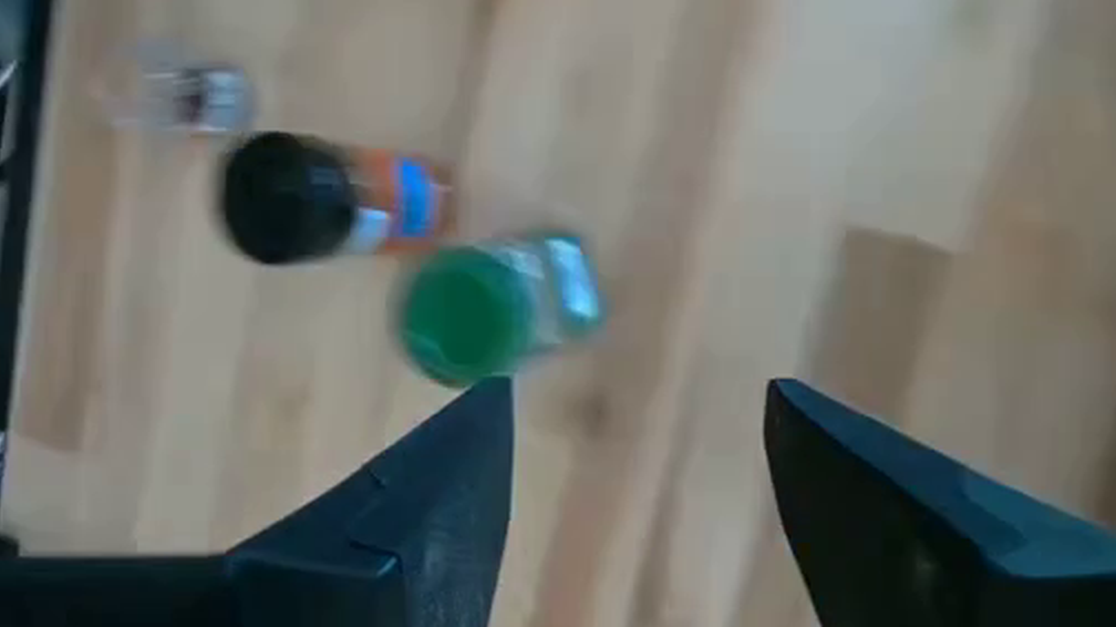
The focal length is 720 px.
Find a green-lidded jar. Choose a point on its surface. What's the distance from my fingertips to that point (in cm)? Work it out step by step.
Where the fingertips would meet: at (644, 406), depth ≈ 10.9 cm
Green-lidded jar: at (492, 315), depth ≈ 21.6 cm
Ahead = object depth - fingertip depth = 21.6 - 10.9 = 10.7 cm
Right of the fingertips ≈ -3.5 cm
Down from the fingertips ≈ -0.9 cm
Straight-line distance = √(ahead² + right² + down²) = √(10.7² + (-3.5)² + (-0.9)²) = 11.3 cm
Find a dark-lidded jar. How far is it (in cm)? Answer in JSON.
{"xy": [291, 198], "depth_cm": 23.2}
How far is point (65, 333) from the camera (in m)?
0.389
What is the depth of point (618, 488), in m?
0.325
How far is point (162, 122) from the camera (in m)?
0.358
